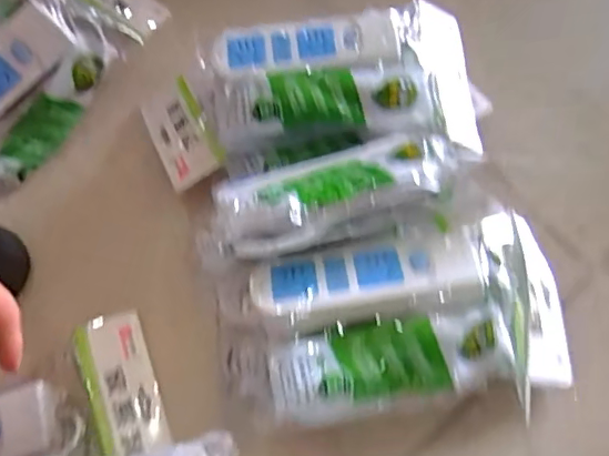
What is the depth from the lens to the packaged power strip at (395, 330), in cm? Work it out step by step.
Edges: (224, 376), (559, 301)
Actual size parallel to the image plane: about 27.3 cm
Size in the image = sqrt((559 - 224)^2 + (376 - 301)^2) = 343 px
Focal length: about 620 px
Depth = focal length * actual size / size in the image = 620 * 27.3 / 343 = 49.3 cm
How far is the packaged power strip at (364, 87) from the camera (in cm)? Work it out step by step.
Edges: (214, 80), (469, 82)
Actual size parallel to the image plane: about 23.4 cm
Size in the image = sqrt((469 - 214)^2 + (82 - 80)^2) = 255 px
Depth = focal length * actual size / size in the image = 620 * 23.4 / 255 = 56.9 cm
